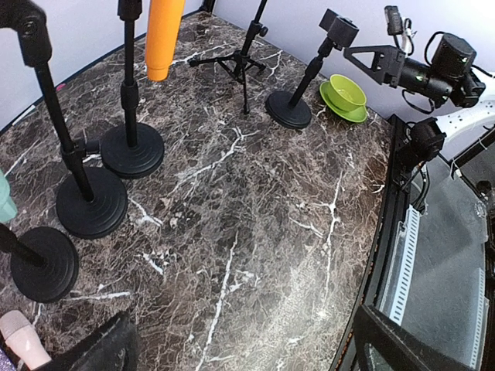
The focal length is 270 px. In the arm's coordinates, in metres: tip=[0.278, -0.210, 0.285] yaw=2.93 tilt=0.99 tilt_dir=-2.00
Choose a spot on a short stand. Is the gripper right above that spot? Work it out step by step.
Short stand: pixel (133, 150)
Where the gripper would land: (185, 327)
Gap right in the image ≈ -0.107 m
Gap up in the image ≈ 0.254 m
Image right, in the arm's axes = (cos(yaw), sin(yaw)) = (cos(2.93), sin(2.93)) = (-0.978, 0.210)
Image up, in the arm's axes = (-sin(yaw), cos(yaw)) = (-0.210, -0.978)
Move = gap right · image right + gap up · image up = -0.107 · (-0.978, 0.210) + 0.254 · (-0.210, -0.978) = (0.051, -0.271) m
Goal = tip + move = (0.278, -0.210) + (0.051, -0.271) = (0.329, -0.481) m
Length of the move = √(0.051² + (-0.271)²) = 0.276 m
Lined up (within 0.02 m)? 0.276 ≥ 0.02, so no
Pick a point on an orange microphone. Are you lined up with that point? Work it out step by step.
Orange microphone: pixel (165, 11)
Where the gripper would land: (185, 327)
Gap right in the image ≈ -0.070 m
Gap up in the image ≈ 0.238 m
Image right, in the arm's axes = (cos(yaw), sin(yaw)) = (cos(2.93), sin(2.93)) = (-0.978, 0.210)
Image up, in the arm's axes = (-sin(yaw), cos(yaw)) = (-0.210, -0.978)
Move = gap right · image right + gap up · image up = -0.070 · (-0.978, 0.210) + 0.238 · (-0.210, -0.978) = (0.018, -0.247) m
Goal = tip + move = (0.278, -0.210) + (0.018, -0.247) = (0.296, -0.457) m
Length of the move = √(0.018² + (-0.247)²) = 0.248 m
Lined up (within 0.02 m)? 0.248 ≥ 0.02, so no
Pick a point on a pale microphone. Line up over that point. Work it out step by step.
Pale microphone: pixel (36, 353)
Where the gripper would land: (185, 327)
Gap right in the image ≈ -0.192 m
Gap up in the image ≈ -0.065 m
Image right, in the arm's axes = (cos(yaw), sin(yaw)) = (cos(2.93), sin(2.93)) = (-0.978, 0.210)
Image up, in the arm's axes = (-sin(yaw), cos(yaw)) = (-0.210, -0.978)
Move = gap right · image right + gap up · image up = -0.192 · (-0.978, 0.210) + (-0.065) · (-0.210, -0.978) = (0.201, 0.023) m
Goal = tip + move = (0.278, -0.210) + (0.201, 0.023) = (0.479, -0.187) m
Length of the move = √(0.201² + 0.023²) = 0.202 m
Lined up to begin with (within 0.02 m)? 0.202 ≥ 0.02, so no
